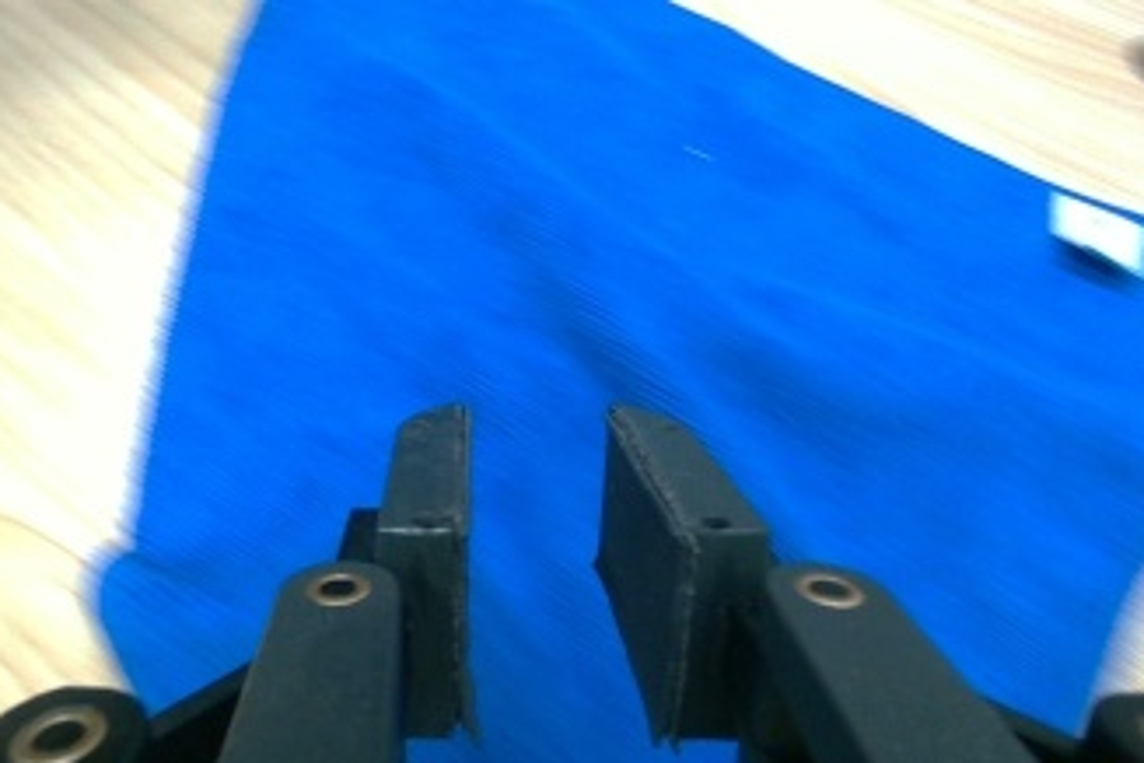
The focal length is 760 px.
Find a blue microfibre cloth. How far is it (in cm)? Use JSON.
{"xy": [558, 215], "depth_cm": 20.8}
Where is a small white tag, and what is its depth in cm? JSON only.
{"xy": [1086, 225], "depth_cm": 21.9}
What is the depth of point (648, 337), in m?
0.188
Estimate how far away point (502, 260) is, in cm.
19.8
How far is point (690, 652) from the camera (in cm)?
7.6
